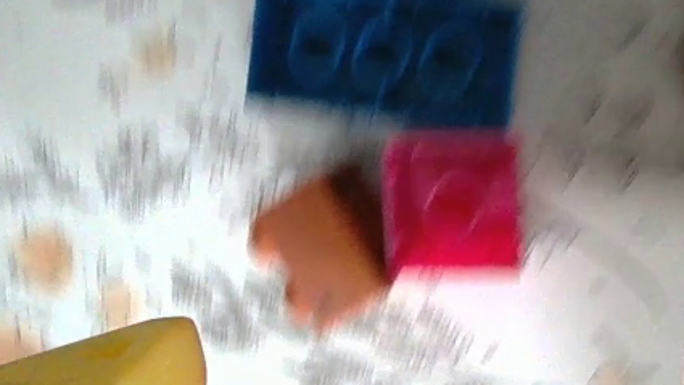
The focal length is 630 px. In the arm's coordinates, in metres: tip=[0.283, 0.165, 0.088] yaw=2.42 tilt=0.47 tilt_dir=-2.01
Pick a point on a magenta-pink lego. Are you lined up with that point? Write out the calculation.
Magenta-pink lego: at (453, 218)
Spot straight below the gripper: (473, 263)
Offset right in the picture ≈ -0.004 m
Offset up in the picture ≈ 0.011 m
Picture right, in the arm's axes = (cos(yaw), sin(yaw)) = (cos(2.42), sin(2.42)) = (-0.751, 0.661)
Picture up, in the arm's axes = (-sin(yaw), cos(yaw)) = (-0.661, -0.751)
Move = offset right × picture right + offset up × picture up = -0.004 × (-0.751, 0.661) + 0.011 × (-0.661, -0.751) = (-0.004, -0.011) m
Target = tip + move = (0.283, 0.165) + (-0.004, -0.011) = (0.279, 0.154) m
Length of the move = √((-0.004)² + (-0.011)²) = 0.012 m
Lined up (within 0.02 m)? 0.012 < 0.02, so yes
